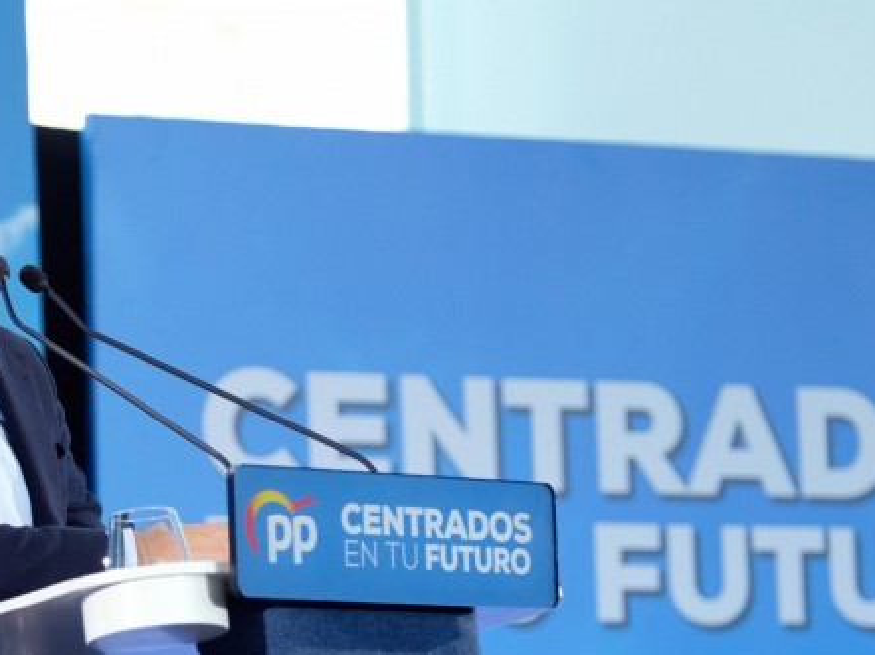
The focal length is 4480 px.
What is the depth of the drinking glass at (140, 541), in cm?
434.4
